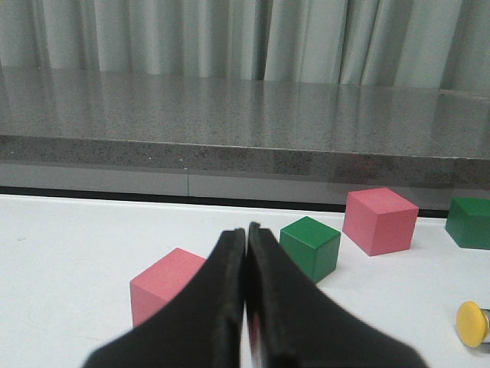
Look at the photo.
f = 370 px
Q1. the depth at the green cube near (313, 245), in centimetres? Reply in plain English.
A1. The range from the camera to the green cube near (313, 245) is 39.0 cm.

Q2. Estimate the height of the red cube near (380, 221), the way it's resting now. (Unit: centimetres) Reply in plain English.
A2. In this pose, the height of the red cube near (380, 221) is 5.9 cm.

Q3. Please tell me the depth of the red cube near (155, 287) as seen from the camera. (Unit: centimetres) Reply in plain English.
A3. In camera coordinates, the red cube near (155, 287) has a depth of 30.6 cm.

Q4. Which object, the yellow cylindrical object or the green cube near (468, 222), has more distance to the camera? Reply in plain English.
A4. In terms of distance to the camera, between the yellow cylindrical object and the green cube near (468, 222) the larger belongs to the green cube.

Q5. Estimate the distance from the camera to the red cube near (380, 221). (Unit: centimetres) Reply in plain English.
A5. The distance between the lens and the red cube near (380, 221) is 44.5 cm.

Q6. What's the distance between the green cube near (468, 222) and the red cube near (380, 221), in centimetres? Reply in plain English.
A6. As the crow flies, the green cube near (468, 222) to the red cube near (380, 221) is 12.3 cm.

